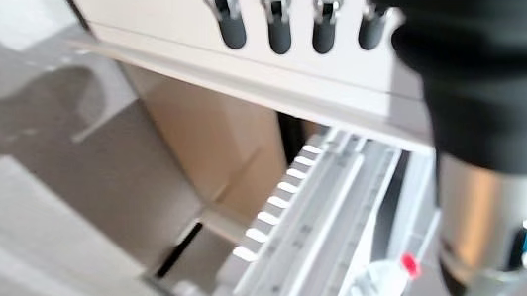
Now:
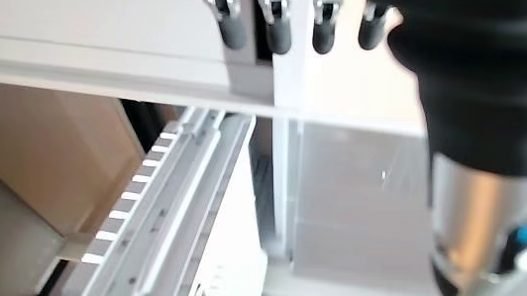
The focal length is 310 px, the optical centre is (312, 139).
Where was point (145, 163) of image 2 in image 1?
[290, 173]
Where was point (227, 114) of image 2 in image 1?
[368, 140]
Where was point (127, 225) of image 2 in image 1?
[275, 232]
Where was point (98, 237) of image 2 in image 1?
[248, 234]
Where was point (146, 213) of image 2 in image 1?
[292, 224]
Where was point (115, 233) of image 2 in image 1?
[264, 235]
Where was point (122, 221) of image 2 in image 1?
[271, 226]
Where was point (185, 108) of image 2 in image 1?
[330, 127]
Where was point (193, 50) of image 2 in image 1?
[361, 80]
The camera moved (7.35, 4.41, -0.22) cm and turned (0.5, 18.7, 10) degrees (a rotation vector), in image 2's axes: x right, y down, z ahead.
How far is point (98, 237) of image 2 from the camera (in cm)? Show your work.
Same point in image 1: (248, 234)
Lens distortion: small
Without the rotation = (248, 234) rotated by (-0.5, -18.7, -10) degrees = (152, 269)
Disparity in x = 152 - 98 = 54 px
Pixels from centre = 152 - 312 = -160 px
Depth = (focal length · move right - pixels from centre · move ahead) / disparity = (310 · 7.35 - (-160) · (-0.22)) / 54 = (2278.5 - 35.2) / 54 = 2243.3 / 54 = 41.5 cm
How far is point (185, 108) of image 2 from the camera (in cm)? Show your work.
Same point in image 1: (330, 127)
Lens distortion: small
Without the rotation = (330, 127) rotated by (-0.5, -18.7, -10) degrees = (225, 135)
Disparity in x = 225 - 185 = 40 px
Pixels from centre = 225 - 312 = -87 px
Depth = (focal length · move right - pixels from centre · move ahead) / disparity = (310 · 7.35 - (-87) · (-0.22)) / 40 = (2278.5 - 19.14) / 40 = 2259.36 / 40 = 56.5 cm
